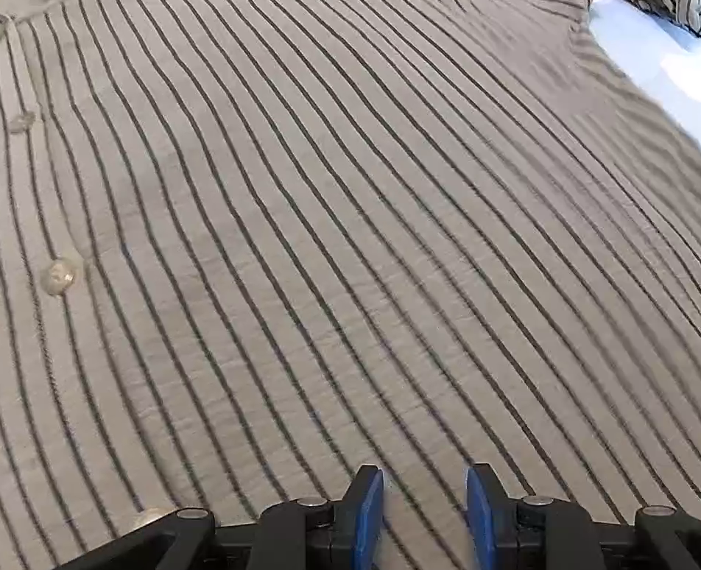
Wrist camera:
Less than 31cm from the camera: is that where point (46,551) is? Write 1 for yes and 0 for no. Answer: 1
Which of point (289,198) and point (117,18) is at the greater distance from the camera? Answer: When point (289,198) and point (117,18) are compared by camera distance, the farther is point (117,18).
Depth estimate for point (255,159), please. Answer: Along the camera's viewing axis, point (255,159) is 21.7cm out.
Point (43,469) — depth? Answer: The distance between the lens and point (43,469) is 14.4cm.
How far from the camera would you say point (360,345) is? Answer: Seen from the camera, point (360,345) lies at a depth of 17.9cm.
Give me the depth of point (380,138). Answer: The z-distance from the camera to point (380,138) is 23.0cm.
